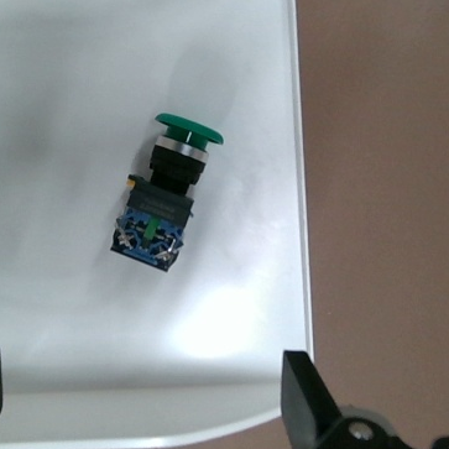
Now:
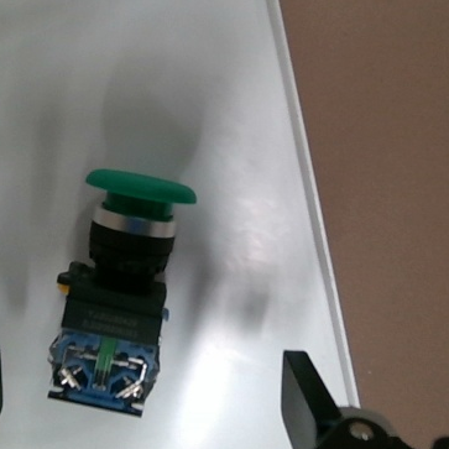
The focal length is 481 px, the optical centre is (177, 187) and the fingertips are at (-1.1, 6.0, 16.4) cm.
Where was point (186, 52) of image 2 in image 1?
[229, 50]
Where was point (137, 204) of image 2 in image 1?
[186, 136]
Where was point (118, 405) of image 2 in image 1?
[153, 262]
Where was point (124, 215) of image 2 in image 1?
[177, 141]
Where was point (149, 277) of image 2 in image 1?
[186, 185]
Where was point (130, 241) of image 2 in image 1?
[178, 158]
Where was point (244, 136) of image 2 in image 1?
[260, 111]
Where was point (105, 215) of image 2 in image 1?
[164, 140]
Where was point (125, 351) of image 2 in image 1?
[164, 228]
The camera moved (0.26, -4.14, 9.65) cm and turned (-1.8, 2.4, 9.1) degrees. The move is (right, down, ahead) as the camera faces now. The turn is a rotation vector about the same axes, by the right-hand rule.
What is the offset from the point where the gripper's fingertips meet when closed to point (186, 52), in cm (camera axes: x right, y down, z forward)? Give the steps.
Same point in image 1: (229, 50)
Lens distortion: small
Corrected for the turn = (229, 50) rotated by (1.8, -2.4, -9.1) degrees = (186, 29)
Disparity in y = 29 − 52 = -23 px
Pixels from centre = 29 − 187 = -158 px
Depth = (focal length × move down − pixels from centre × move ahead) ÷ disparity = (481 × (-4.14) − (-158) × 9.65) ÷ (-23) = (-1991.34 − (-1524.7)) ÷ (-23) = -466.64 ÷ (-23) = 20.3 cm
Right of the camera = (x − centre x) × depth ÷ focal length = (186 − 177) × 20.3 ÷ 481 = 0.4 cm
Down from the camera = (y − centre y) × depth ÷ focal length = (52 − 187) × 20.3 ÷ 481 = -5.7 cm
Offset = (right, down, depth) − fingertips = (0.4, -5.7, 20.3) − (-1.1, 6.0, 16.4) = (1.5, -11.7, 3.9) cm
If I closed now, would that point be between the fingertips? no
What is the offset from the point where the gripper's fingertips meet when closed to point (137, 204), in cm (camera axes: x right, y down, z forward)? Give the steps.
Same point in image 1: (186, 136)
Lens distortion: small
Corrected for the turn = (186, 136) rotated by (1.8, -2.4, -9.1) degrees = (157, 122)
Disparity in y = 122 − 204 = -82 px
Pixels from centre = 122 − 187 = -65 px
Depth = (focal length × move down − pixels from centre × move ahead) ÷ disparity = (481 × (-4.14) − (-65) × 9.65) ÷ (-82) = (-1991.34 − (-627.25)) ÷ (-82) = -1364.09 ÷ (-82) = 16.6 cm
Right of the camera = (x − centre x) × depth ÷ focal length = (137 − 177) × 16.6 ÷ 481 = -1.4 cm
Down from the camera = (y − centre y) × depth ÷ focal length = (204 − 187) × 16.6 ÷ 481 = 0.6 cm
Offset = (right, down, depth) − fingertips = (-1.4, 0.6, 16.6) − (-1.1, 6.0, 16.4) = (-0.3, -5.4, 0.2) cm
If I closed now, would that point be between the fingertips? no
